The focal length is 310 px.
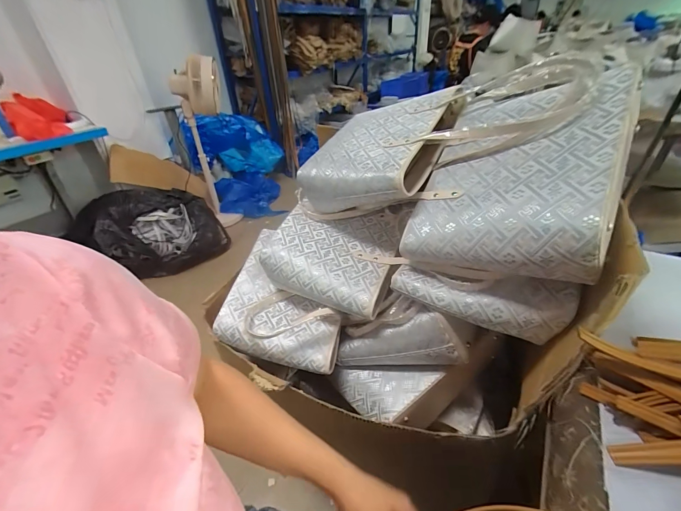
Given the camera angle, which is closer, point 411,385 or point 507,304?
point 507,304

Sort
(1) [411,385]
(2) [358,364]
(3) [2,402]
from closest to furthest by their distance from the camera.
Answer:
(3) [2,402] < (1) [411,385] < (2) [358,364]

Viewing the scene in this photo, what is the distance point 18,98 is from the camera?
1.702 metres

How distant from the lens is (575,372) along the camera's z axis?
39.6 cm

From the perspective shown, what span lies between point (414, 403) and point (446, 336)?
0.447 feet

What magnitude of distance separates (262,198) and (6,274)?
226.6 centimetres

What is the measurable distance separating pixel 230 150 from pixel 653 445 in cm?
259.0

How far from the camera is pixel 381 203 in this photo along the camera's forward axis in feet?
1.949

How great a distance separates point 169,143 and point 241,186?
561 millimetres

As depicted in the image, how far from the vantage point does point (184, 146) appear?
7.047 feet

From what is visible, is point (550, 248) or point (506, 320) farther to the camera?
point (506, 320)

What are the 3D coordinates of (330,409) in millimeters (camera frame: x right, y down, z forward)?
(-18, 267, 543)

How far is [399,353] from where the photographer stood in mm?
569

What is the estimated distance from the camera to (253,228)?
84.98 inches

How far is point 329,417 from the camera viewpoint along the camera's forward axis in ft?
1.769

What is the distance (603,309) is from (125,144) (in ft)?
7.956

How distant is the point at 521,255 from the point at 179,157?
7.837 ft

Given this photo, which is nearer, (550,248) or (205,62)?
(550,248)

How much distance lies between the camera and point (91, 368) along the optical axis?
0.164 meters

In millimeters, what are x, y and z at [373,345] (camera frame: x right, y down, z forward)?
(63, 174, 603)

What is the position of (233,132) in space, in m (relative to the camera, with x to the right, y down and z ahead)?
(-0.835, -0.965, 2.443)

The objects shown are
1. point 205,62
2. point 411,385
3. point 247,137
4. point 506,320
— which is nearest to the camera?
point 506,320

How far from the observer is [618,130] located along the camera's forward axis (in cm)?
38.5
